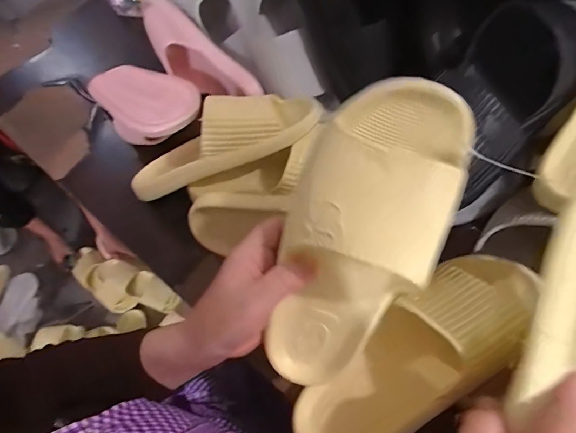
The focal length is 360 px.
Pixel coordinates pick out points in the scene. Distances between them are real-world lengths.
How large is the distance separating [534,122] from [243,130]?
0.960 ft

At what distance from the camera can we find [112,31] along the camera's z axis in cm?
64.7

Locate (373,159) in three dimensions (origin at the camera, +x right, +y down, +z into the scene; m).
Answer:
(0.052, -0.035, 0.225)

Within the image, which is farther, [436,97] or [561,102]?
[561,102]

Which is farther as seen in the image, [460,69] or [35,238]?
[35,238]

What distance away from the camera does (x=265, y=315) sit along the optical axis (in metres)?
0.263

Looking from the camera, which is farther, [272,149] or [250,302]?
[272,149]

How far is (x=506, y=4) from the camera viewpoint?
0.346m

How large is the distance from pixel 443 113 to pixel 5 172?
1.525 m

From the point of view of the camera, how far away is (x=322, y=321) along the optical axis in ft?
0.953

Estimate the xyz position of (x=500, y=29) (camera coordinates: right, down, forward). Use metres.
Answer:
(0.208, -0.182, 0.356)

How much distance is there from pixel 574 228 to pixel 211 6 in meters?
0.501

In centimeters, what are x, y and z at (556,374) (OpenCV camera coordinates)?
(16.4, 9.6, 22.2)

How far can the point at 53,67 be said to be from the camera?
62.7cm

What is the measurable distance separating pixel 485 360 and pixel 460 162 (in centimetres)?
15.8

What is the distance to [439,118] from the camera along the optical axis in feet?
0.777

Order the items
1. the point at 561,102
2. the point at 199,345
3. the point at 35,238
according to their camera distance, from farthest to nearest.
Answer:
the point at 35,238, the point at 561,102, the point at 199,345

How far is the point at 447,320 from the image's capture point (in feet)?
0.980

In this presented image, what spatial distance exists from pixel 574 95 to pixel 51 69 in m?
0.753

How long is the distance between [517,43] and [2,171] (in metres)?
1.538

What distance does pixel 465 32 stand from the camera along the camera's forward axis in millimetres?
375

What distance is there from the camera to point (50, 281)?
1267 mm

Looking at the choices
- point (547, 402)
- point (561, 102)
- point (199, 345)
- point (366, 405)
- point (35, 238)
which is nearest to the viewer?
point (547, 402)
